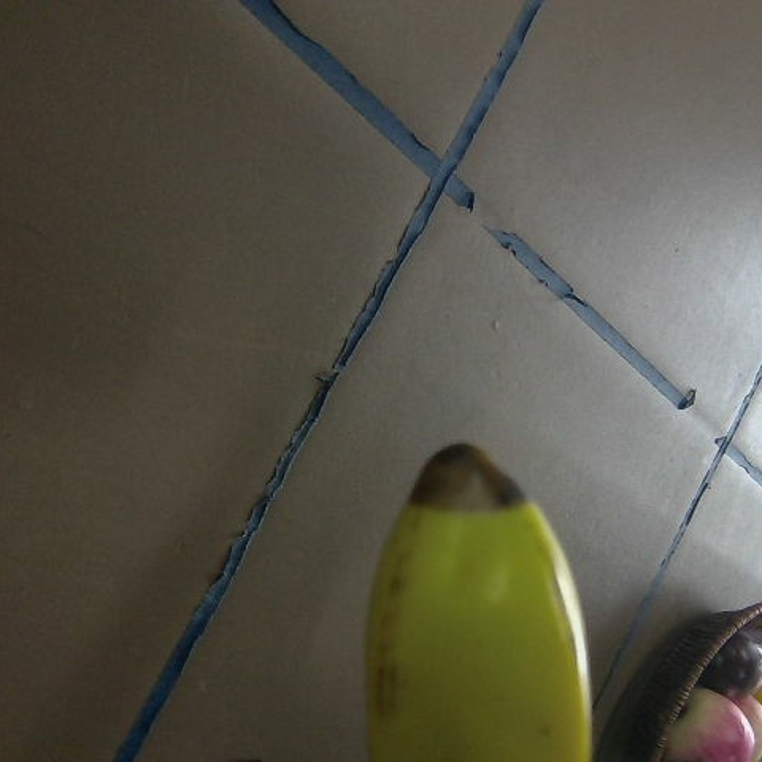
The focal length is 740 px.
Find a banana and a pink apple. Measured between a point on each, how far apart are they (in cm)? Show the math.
Banana: at (454, 643), depth ≈ 17.9 cm
Pink apple: at (711, 731), depth ≈ 61.3 cm
Difference in the image plane ≈ 32.7 cm
Depth difference = 61.3 - 17.9 = 43.4 cm
Total distance = √(difference in the image plane² + depth difference²) = √(32.7² + 43.4²) = 54.3 cm
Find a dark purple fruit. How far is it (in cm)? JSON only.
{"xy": [740, 667], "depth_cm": 63.7}
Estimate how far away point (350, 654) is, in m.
0.406
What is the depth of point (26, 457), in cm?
26.7
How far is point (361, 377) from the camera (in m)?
0.354
